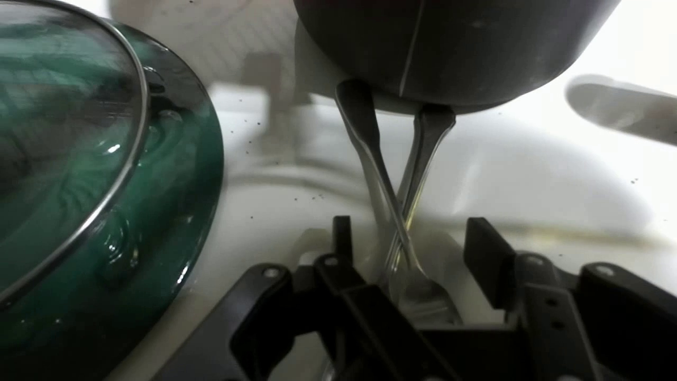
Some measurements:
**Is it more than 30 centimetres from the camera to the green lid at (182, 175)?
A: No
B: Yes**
A

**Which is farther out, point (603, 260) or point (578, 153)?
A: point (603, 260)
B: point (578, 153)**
B

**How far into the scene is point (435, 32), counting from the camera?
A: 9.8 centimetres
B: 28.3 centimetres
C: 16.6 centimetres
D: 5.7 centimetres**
C

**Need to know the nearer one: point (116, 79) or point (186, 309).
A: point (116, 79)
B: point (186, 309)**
B

